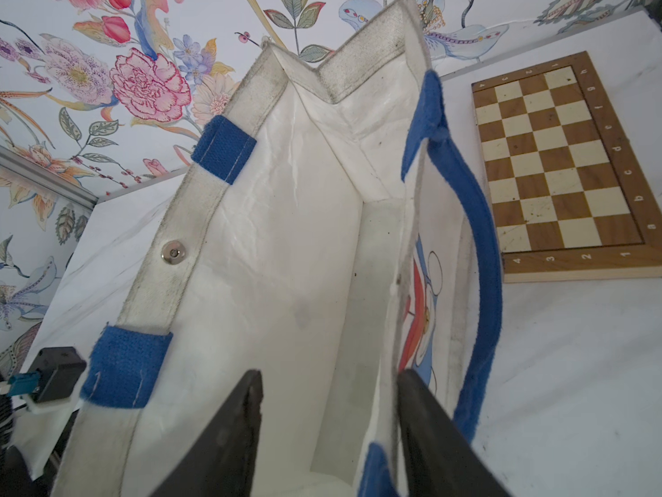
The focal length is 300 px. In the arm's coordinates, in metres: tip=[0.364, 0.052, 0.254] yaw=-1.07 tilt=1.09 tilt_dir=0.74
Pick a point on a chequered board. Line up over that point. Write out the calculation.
Chequered board: pixel (559, 203)
Going straight down, the gripper lands at: (437, 413)
Offset right in the picture ~ 0.145 m
Offset up in the picture ~ 0.157 m
Picture right, in the arm's axes = (cos(yaw), sin(yaw)) = (cos(-1.07), sin(-1.07)) = (0.480, -0.877)
Picture up, in the arm's axes = (-sin(yaw), cos(yaw)) = (0.877, 0.480)
Move = offset right * picture right + offset up * picture up = 0.145 * (0.480, -0.877) + 0.157 * (0.877, 0.480) = (0.207, -0.052) m
Goal = tip + move = (0.364, 0.052) + (0.207, -0.052) = (0.571, 0.000) m
Distance to move = sqrt(0.207**2 + (-0.052)**2) = 0.213 m
Already lined up (within 0.02 m)? 0.213 >= 0.02, so no
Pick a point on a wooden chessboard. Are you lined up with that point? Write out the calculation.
Wooden chessboard: pixel (580, 225)
Going straight down, the gripper lands at: (437, 413)
Offset right in the picture ~ 0.154 m
Offset up in the picture ~ 0.133 m
Picture right, in the arm's axes = (cos(yaw), sin(yaw)) = (cos(-1.07), sin(-1.07)) = (0.480, -0.877)
Picture up, in the arm's axes = (-sin(yaw), cos(yaw)) = (0.877, 0.480)
Move = offset right * picture right + offset up * picture up = 0.154 * (0.480, -0.877) + 0.133 * (0.877, 0.480) = (0.191, -0.071) m
Goal = tip + move = (0.364, 0.052) + (0.191, -0.071) = (0.555, -0.019) m
Distance to move = sqrt(0.191**2 + (-0.071)**2) = 0.204 m
Lined up (within 0.02 m)? 0.204 >= 0.02, so no
